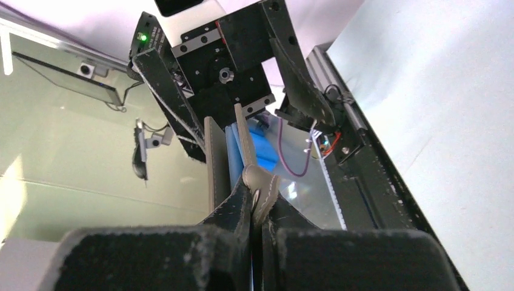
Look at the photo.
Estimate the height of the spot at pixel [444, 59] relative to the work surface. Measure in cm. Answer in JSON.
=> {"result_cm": 0.0}
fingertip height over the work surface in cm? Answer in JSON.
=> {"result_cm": 32.6}
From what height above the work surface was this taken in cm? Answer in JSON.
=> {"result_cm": 39.4}
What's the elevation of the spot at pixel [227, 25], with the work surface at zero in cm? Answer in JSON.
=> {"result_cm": 35.1}
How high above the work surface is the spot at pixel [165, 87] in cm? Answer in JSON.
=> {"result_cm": 38.3}
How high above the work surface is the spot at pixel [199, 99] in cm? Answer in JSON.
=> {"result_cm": 35.0}
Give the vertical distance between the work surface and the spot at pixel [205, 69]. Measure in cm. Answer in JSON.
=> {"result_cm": 35.3}
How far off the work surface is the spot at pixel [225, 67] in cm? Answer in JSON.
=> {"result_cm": 33.6}
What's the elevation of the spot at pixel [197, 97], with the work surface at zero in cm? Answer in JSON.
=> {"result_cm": 35.3}
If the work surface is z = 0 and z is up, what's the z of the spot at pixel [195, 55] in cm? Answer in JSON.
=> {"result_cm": 36.6}
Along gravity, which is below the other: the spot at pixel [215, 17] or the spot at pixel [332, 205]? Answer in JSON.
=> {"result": "spot at pixel [332, 205]"}
